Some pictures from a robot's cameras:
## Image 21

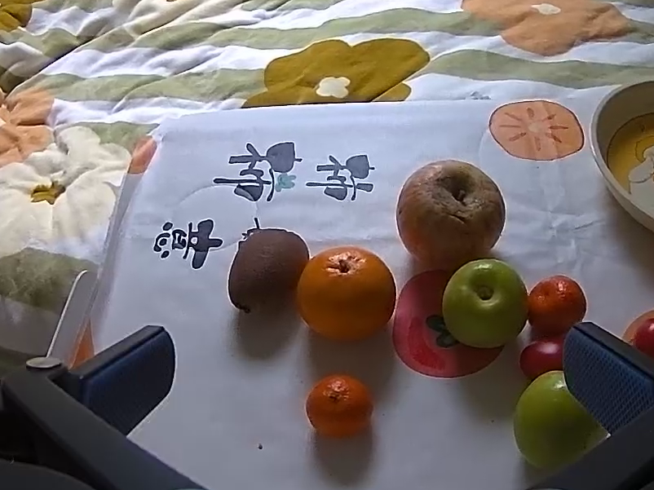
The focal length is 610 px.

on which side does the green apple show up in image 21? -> right
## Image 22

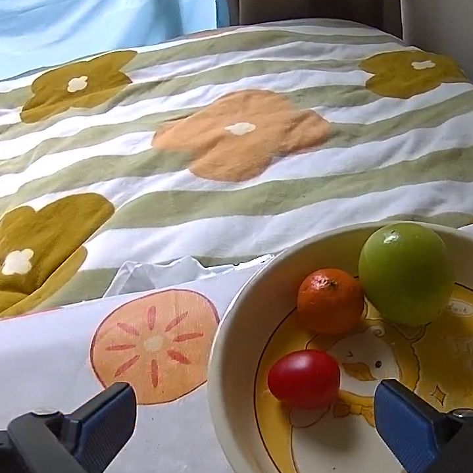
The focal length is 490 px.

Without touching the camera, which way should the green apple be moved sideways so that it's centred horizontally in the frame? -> left
